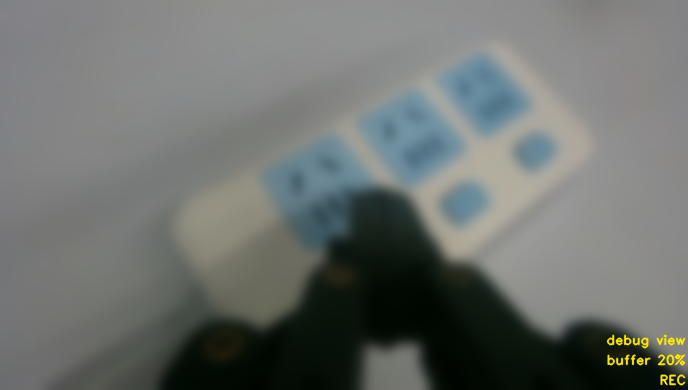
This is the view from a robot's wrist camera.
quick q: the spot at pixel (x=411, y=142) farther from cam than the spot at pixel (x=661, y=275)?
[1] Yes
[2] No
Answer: [2] No
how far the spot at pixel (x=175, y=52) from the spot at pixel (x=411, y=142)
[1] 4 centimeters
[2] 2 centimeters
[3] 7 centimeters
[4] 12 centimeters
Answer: [4] 12 centimeters
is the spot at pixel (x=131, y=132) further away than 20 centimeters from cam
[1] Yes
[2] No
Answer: [2] No
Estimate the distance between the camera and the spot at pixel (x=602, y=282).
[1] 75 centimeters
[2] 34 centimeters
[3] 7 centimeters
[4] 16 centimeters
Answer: [4] 16 centimeters
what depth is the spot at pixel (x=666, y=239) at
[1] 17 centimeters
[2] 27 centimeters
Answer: [1] 17 centimeters
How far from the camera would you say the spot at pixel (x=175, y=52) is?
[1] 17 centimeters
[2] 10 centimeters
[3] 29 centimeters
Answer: [1] 17 centimeters
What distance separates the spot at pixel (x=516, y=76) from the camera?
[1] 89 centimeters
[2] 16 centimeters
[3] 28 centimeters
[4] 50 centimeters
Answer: [2] 16 centimeters
